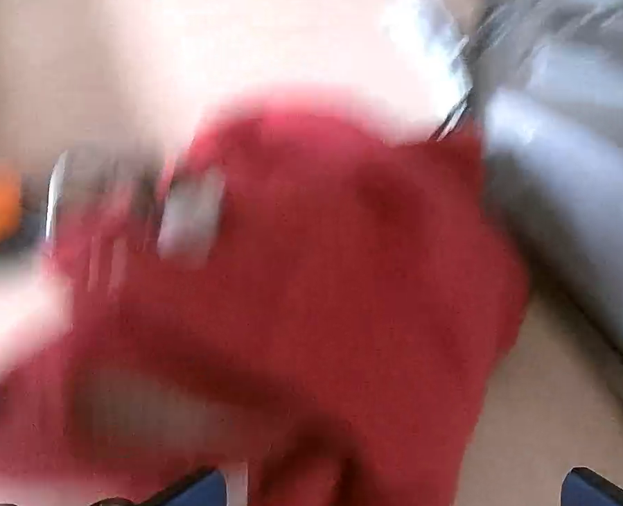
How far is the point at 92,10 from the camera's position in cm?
39.4

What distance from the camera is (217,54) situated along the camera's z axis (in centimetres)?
42.9

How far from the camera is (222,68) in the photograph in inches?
17.14

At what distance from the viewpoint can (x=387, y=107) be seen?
0.458 meters

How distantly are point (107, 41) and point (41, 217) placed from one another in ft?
0.537

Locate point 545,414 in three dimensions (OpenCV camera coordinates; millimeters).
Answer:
(102, 69, 201)

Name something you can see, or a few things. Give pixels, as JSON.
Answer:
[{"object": "red garment", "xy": [316, 312]}]

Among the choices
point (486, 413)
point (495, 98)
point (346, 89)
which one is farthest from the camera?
point (346, 89)

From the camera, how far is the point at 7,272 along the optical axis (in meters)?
0.379

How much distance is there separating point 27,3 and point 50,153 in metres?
0.149

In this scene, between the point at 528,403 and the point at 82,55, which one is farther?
the point at 82,55

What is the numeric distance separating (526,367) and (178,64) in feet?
1.228

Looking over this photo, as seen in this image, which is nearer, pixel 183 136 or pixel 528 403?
pixel 528 403

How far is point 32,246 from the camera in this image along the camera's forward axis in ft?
1.347

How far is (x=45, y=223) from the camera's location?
42.0 centimetres

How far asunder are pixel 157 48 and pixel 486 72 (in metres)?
0.275

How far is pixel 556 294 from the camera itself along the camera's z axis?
0.273 meters

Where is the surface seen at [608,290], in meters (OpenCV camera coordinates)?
(0.138, 0.013, 0.212)
